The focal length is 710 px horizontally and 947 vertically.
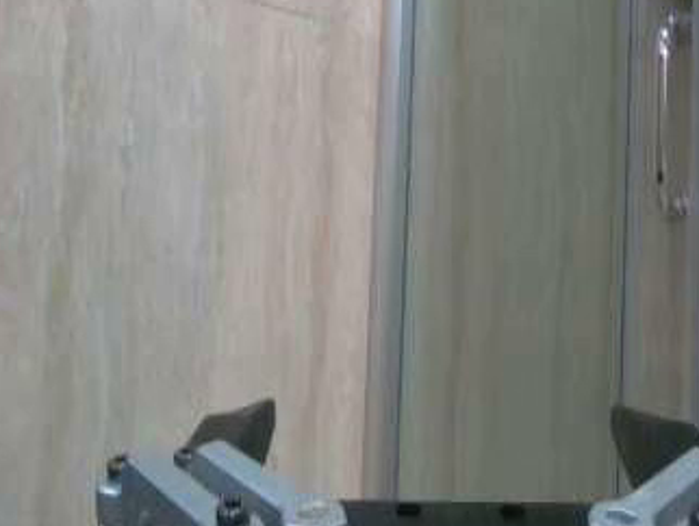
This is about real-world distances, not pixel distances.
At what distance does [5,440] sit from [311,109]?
45.9cm

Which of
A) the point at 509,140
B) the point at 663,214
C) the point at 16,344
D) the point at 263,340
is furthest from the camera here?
the point at 263,340

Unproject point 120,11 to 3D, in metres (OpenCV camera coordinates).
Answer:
(-0.259, -0.216, 0.812)

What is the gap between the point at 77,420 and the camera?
80.8 centimetres

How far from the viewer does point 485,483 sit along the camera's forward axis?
2.857 feet

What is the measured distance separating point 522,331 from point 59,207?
52.9cm

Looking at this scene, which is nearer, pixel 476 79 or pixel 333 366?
pixel 476 79

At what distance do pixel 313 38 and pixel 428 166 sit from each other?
0.21m

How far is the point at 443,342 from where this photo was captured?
944mm

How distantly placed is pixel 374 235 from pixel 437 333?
0.466 ft

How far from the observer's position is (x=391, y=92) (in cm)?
100.7

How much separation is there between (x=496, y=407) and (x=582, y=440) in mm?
130

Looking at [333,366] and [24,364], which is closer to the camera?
[24,364]

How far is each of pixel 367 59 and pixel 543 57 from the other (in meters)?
0.28

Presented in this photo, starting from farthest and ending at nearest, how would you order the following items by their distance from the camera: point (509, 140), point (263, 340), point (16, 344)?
point (263, 340) > point (509, 140) > point (16, 344)

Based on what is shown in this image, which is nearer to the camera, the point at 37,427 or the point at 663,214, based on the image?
the point at 663,214

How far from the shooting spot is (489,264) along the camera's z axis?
87.7cm

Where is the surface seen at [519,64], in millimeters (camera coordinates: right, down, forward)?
(212, -185, 846)

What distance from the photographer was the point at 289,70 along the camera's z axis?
0.93m

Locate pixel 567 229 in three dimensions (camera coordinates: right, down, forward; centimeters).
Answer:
(24.8, -3.0, 77.8)

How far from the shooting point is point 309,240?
3.152 ft

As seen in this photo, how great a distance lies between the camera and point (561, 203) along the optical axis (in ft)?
2.58

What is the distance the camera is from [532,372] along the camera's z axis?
814mm
